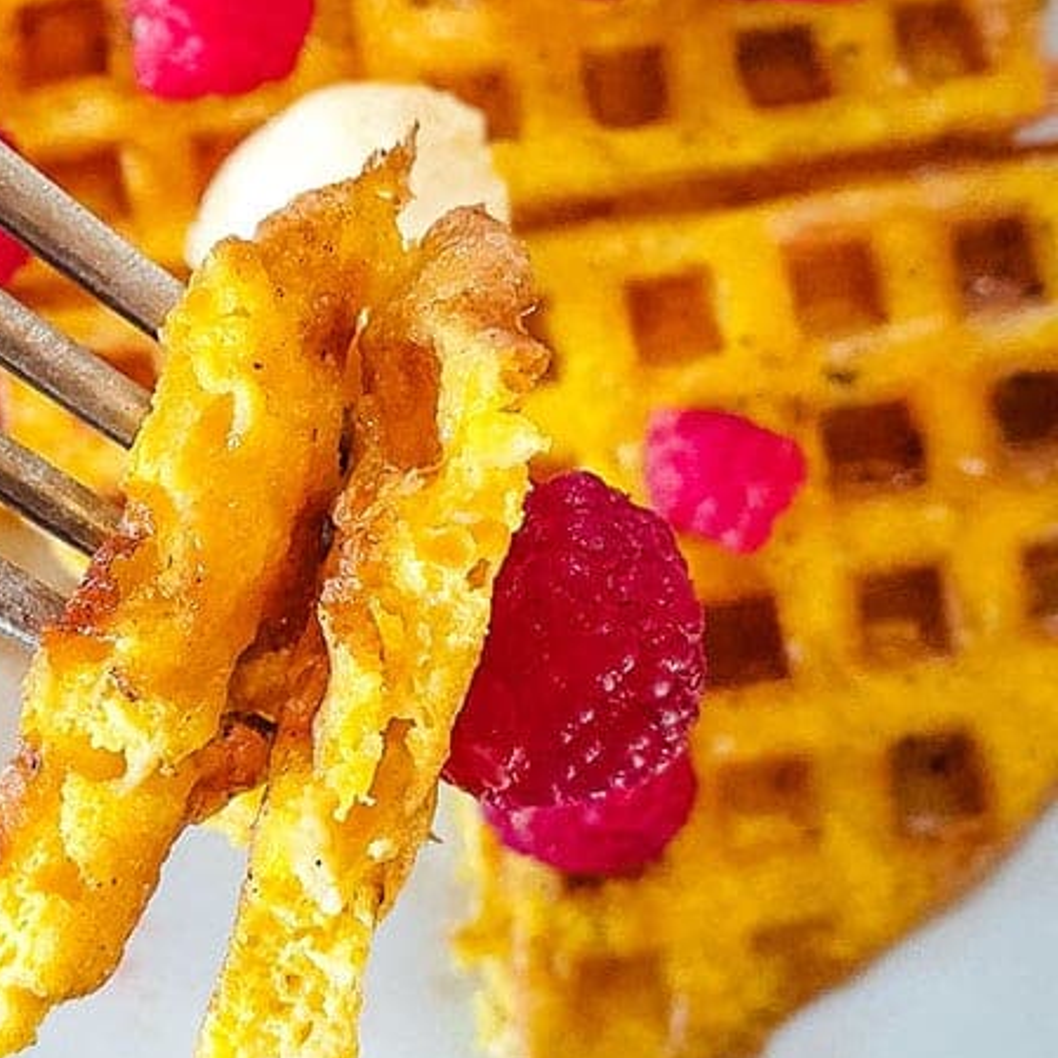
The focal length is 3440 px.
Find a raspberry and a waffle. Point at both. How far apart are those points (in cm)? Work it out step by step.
Raspberry: pixel (583, 653), depth ≈ 22.2 cm
Waffle: pixel (375, 668), depth ≈ 19.9 cm
Difference in the image plane ≈ 1.5 cm
Depth difference = 22.2 - 19.9 = 2.3 cm
Total distance = √(difference in the image plane² + depth difference²) = √(1.5² + 2.3²) = 2.7 cm
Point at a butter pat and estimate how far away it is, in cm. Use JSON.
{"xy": [345, 149], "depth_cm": 27.1}
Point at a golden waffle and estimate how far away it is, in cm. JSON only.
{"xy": [168, 623], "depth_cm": 20.5}
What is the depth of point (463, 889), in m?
0.28
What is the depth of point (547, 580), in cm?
22.3
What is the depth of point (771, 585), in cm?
27.5
